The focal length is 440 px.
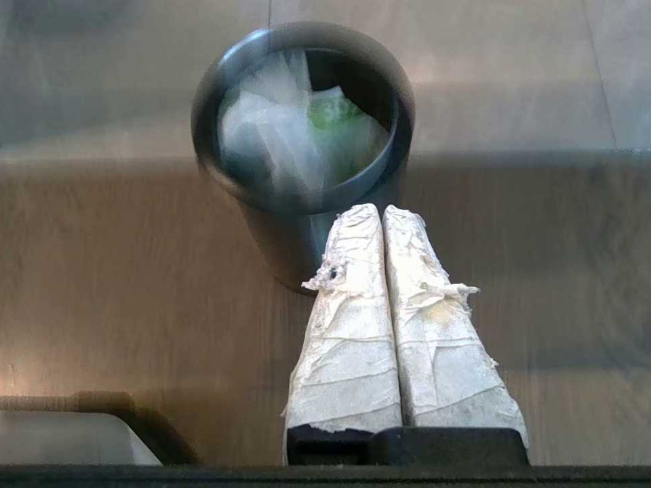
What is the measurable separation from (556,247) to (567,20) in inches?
18.89

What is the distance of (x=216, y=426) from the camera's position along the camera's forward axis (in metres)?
0.650

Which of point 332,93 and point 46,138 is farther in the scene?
point 46,138

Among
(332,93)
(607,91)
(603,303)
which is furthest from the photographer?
(607,91)

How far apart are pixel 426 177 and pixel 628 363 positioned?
0.429 meters

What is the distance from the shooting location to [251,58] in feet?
1.494

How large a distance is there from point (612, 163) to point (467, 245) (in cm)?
30.7

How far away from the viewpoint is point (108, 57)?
0.867 meters

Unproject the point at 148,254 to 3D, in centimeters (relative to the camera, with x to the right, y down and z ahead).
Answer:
(-29.3, 1.8, 73.6)

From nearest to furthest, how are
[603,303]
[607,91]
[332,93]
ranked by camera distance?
[332,93]
[603,303]
[607,91]

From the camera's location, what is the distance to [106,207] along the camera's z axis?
767mm

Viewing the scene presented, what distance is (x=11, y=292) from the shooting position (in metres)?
0.728

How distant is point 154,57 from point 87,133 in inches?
7.67

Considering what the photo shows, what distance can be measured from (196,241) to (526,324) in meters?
0.548

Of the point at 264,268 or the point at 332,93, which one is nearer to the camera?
the point at 332,93

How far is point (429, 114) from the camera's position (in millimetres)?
792

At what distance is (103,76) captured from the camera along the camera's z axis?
2.798ft

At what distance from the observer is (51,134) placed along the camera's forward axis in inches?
32.16

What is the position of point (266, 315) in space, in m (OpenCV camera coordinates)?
(-0.094, 0.113, 0.695)

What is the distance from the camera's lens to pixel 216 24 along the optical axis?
2.888 ft

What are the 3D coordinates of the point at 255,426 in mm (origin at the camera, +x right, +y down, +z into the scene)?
(-102, 270, 647)

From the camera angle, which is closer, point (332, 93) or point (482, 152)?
point (332, 93)

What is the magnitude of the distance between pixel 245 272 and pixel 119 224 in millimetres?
238
